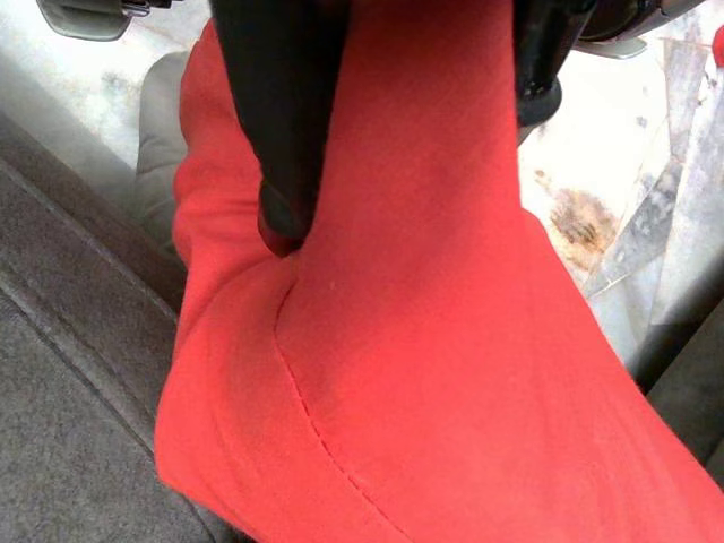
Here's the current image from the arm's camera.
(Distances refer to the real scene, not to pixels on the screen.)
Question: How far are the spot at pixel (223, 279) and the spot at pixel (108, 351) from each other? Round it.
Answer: I'd say 6 centimeters.

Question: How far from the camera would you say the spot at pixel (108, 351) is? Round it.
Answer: Estimated at 14 centimeters.

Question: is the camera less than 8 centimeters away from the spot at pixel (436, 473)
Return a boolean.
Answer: True

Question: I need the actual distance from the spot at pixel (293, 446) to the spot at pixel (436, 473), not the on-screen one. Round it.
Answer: My estimate is 2 centimeters.

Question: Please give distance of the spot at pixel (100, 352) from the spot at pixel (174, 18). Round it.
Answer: Around 44 centimeters, point to point.

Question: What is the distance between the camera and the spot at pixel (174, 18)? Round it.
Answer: 46 centimeters.

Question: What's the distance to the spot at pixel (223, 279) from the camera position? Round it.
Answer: The depth is 11 centimeters.

